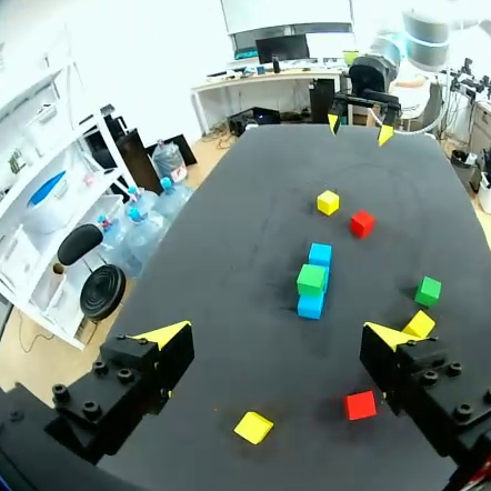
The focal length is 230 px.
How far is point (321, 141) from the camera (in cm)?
65.8
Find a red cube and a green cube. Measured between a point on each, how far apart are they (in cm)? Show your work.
Red cube: at (360, 404), depth ≈ 19.8 cm
Green cube: at (311, 279), depth ≈ 28.7 cm
Offset in the image plane ≈ 14.1 cm
Depth offset = 28.7 - 19.8 = 8.9 cm
Distance = sqrt(offset in the image plane^2 + depth offset^2) = sqrt(14.1^2 + 8.9^2) = 16.7 cm
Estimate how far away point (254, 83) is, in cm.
276.3
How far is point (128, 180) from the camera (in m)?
1.37
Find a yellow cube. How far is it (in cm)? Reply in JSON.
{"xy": [254, 427], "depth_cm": 19.7}
